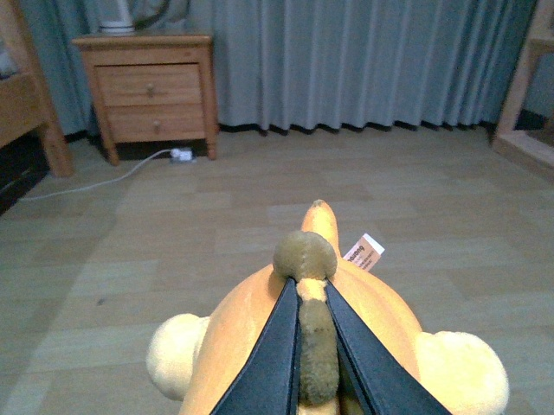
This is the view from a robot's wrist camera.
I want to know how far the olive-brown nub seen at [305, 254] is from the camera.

It's about 3.7 inches away.

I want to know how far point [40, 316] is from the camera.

It's about 31.3 inches away.

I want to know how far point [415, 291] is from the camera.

It's about 34.2 inches away.

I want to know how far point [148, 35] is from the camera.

It's about 52.1 inches away.

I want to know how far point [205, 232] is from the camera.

It's about 42.1 inches away.

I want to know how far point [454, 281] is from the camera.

It's about 35.3 inches away.

